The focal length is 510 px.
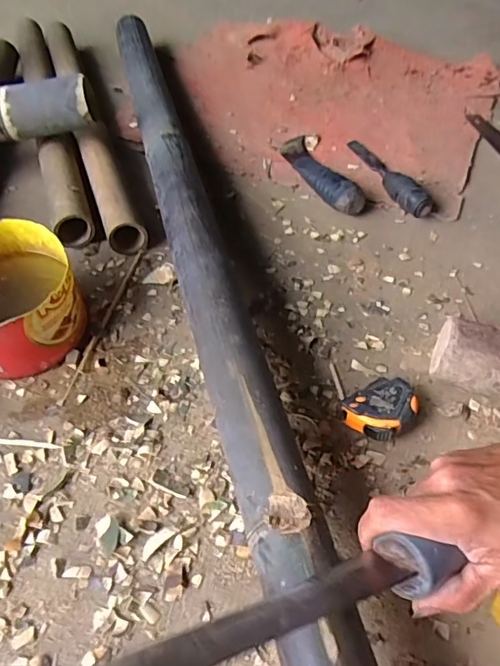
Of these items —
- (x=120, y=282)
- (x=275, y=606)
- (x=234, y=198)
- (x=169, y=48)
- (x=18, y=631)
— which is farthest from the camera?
(x=169, y=48)

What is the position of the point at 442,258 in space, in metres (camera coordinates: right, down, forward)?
(0.251, -0.098, 0.668)

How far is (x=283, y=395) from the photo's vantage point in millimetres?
548

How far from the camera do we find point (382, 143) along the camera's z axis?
792 mm

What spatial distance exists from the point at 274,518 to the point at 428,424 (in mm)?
229

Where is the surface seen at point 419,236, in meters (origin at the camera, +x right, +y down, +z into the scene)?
(0.228, -0.130, 0.688)

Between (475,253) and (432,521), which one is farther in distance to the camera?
(475,253)

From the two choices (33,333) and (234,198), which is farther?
(234,198)

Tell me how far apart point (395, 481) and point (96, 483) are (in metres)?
0.288

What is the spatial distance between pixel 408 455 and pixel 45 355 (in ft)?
1.289

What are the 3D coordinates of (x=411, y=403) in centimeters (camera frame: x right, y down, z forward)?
(16.0, 7.0, 50.7)

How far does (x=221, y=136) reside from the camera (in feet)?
2.717

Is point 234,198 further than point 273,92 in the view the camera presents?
No

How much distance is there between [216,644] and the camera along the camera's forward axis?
232mm

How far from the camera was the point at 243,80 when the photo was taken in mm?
953

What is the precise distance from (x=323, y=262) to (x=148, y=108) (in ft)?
1.183

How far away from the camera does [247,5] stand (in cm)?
122.9

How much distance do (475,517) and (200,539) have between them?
0.268 m

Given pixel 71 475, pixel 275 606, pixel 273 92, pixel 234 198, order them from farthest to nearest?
pixel 273 92 → pixel 234 198 → pixel 71 475 → pixel 275 606

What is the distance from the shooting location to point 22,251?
23.75 inches

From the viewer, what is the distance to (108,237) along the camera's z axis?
25.73 inches

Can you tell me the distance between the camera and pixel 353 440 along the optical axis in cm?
51.7

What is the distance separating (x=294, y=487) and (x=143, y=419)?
20.4cm
